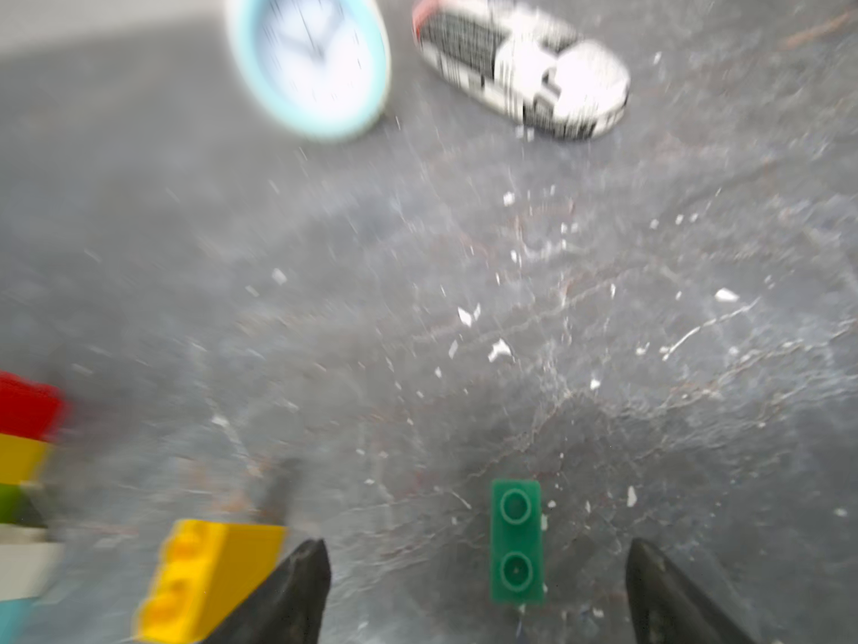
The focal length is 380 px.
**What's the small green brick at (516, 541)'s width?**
16 millimeters.

